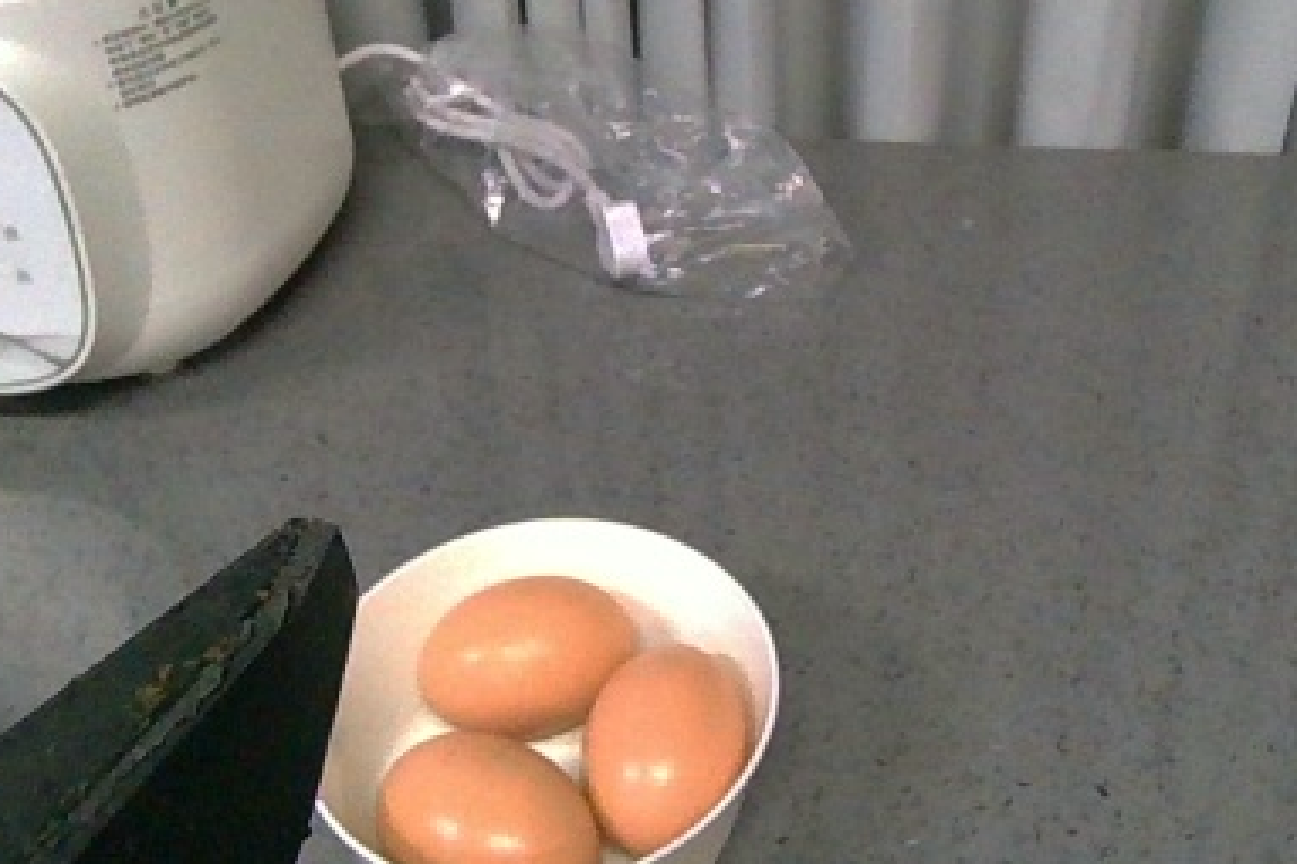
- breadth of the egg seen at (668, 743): 4 cm.
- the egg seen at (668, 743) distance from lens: 33 cm.
